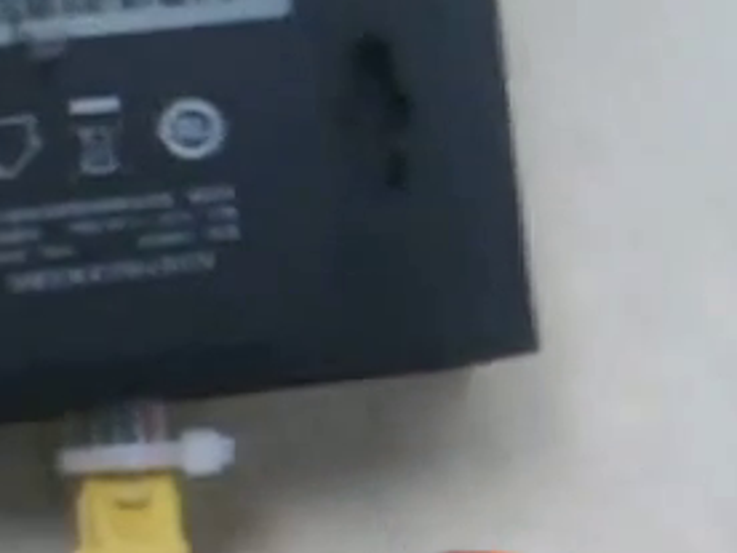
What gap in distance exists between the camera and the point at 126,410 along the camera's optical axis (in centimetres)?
13.2

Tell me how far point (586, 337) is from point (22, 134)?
0.070 m

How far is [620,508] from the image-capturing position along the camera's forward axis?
0.516 ft

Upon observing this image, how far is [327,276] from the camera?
132mm

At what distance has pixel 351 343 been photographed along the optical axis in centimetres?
13.2

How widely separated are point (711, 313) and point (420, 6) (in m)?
0.053

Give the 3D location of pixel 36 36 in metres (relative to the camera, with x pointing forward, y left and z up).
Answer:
(0.130, 0.033, 0.024)

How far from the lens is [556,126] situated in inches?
6.39

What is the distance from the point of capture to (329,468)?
15.2 centimetres

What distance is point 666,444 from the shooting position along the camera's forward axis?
0.522 feet

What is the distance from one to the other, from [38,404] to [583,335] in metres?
0.066

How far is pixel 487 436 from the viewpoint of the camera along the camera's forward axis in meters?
0.156

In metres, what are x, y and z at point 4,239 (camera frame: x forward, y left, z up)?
(0.127, 0.036, 0.004)

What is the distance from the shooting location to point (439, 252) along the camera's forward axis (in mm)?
134

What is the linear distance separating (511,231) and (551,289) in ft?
0.083

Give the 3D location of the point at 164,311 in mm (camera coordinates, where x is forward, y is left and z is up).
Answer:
(129, 20, -3)
